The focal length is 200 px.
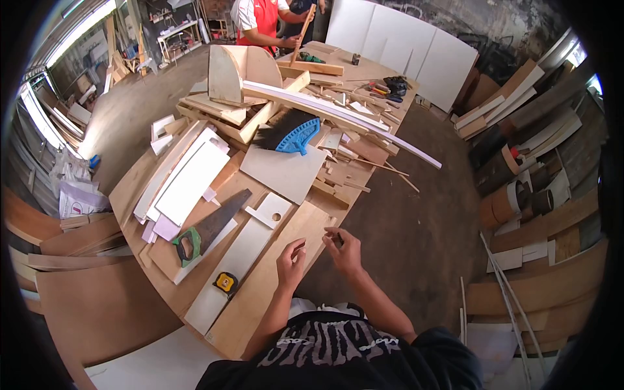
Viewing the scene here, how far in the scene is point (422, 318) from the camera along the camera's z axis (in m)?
1.147

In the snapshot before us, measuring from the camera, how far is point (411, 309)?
3.829 ft

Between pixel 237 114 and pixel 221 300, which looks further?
pixel 237 114

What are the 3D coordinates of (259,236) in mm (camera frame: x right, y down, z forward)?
(-205, 197, 778)

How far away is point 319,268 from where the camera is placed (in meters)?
1.343

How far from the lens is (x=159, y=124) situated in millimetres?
920

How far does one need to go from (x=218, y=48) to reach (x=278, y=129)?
0.524 meters

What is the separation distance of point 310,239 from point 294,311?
0.295 m

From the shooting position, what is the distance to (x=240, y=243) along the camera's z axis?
754mm

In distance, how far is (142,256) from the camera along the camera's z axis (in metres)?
0.641

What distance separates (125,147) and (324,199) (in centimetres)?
318.6

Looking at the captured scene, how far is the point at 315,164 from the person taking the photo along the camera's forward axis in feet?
2.743

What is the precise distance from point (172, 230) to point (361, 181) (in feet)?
2.935

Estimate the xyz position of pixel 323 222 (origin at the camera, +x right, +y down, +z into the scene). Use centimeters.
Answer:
(5.5, 14.2, 82.2)

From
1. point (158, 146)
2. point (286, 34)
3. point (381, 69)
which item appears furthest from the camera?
point (286, 34)

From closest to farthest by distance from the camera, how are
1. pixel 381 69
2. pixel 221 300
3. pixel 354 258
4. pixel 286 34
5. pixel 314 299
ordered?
pixel 354 258 < pixel 221 300 < pixel 314 299 < pixel 381 69 < pixel 286 34

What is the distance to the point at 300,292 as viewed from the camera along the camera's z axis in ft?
4.312

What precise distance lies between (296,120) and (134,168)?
106.9 centimetres

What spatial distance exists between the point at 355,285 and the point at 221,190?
0.692m

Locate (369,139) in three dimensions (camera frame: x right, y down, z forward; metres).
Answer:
(0.313, -0.253, 0.988)

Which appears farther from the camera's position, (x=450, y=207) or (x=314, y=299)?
(x=450, y=207)

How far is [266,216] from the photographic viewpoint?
2.655ft

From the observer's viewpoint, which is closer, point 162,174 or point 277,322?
point 277,322
